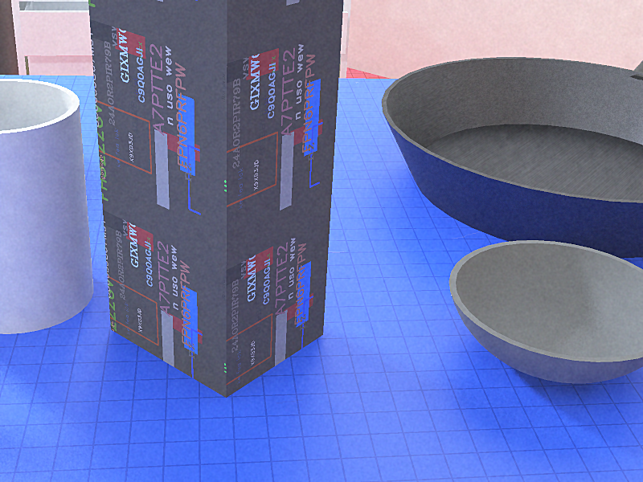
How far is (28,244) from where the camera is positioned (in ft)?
1.304

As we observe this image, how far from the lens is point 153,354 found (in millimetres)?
405

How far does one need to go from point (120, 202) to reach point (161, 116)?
2.06 inches

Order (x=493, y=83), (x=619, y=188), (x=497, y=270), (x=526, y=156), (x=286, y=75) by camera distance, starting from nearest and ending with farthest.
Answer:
(x=286, y=75), (x=497, y=270), (x=619, y=188), (x=526, y=156), (x=493, y=83)

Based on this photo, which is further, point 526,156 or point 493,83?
point 493,83

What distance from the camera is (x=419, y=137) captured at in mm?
616

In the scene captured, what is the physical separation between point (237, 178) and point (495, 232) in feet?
0.719

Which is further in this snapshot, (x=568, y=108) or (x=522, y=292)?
(x=568, y=108)

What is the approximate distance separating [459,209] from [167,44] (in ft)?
0.791

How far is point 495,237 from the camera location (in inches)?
20.50

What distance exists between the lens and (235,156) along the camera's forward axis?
0.334 meters

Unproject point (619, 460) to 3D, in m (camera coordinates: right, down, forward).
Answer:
(0.115, 0.085, 0.361)

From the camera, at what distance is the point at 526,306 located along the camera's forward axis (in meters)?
0.447

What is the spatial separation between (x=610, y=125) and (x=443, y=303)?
27.3 cm

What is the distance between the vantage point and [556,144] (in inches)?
25.12

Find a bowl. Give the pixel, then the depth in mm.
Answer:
[553,308], 447 mm

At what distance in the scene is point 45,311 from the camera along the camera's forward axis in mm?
416

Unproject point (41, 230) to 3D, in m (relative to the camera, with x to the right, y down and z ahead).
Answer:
(-0.120, -0.004, 0.398)
